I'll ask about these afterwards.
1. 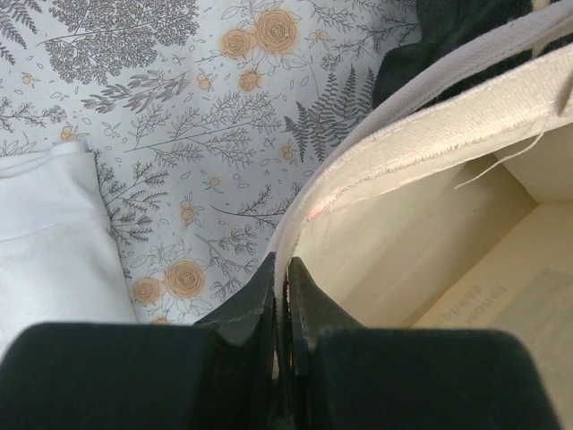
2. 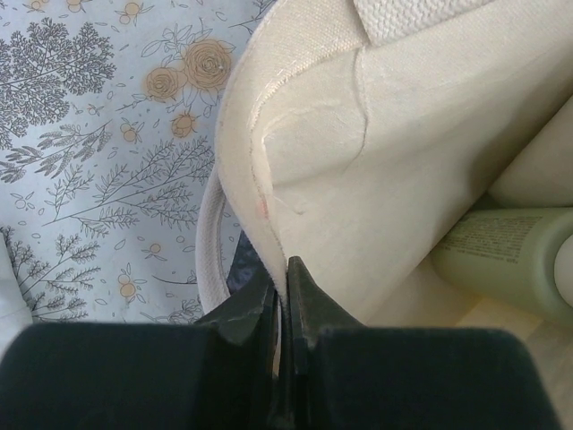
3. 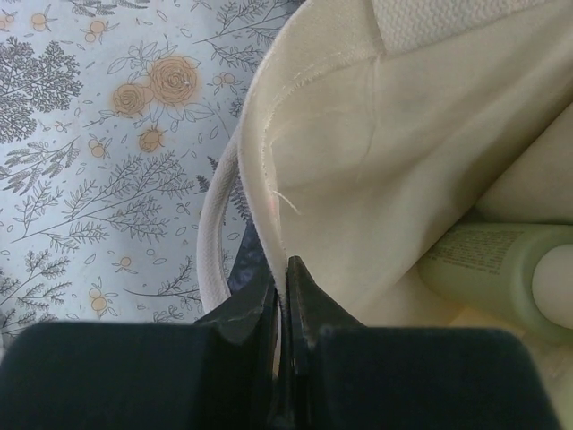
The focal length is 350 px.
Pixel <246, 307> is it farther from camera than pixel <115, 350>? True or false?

true

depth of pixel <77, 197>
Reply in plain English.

Close to 11.5 in.

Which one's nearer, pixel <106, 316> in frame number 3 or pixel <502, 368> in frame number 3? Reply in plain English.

Pixel <502, 368> in frame number 3, it seems.

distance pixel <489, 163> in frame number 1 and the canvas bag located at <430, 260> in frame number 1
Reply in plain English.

My estimate is 4.1 in.

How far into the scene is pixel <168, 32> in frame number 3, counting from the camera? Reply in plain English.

11.8 in.

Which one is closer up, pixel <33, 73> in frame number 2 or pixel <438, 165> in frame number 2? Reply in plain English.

Pixel <438, 165> in frame number 2 is nearer.

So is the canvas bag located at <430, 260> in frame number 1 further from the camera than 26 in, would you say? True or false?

false

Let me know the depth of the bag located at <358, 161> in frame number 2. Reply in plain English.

That's 7.4 in.

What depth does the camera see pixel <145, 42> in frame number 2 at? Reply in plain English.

Depth: 11.5 in.

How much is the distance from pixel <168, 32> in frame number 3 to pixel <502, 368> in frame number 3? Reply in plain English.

I'd say 13.6 in.

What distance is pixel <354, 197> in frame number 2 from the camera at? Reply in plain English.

8.8 in from the camera.

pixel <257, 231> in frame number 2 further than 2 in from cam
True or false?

true

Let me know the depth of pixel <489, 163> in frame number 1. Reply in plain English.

The depth is 12.4 in.

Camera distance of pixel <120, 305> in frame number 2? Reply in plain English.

Pixel <120, 305> in frame number 2 sits about 11.5 in away.

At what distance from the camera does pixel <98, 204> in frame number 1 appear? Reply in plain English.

Approximately 12.6 in.

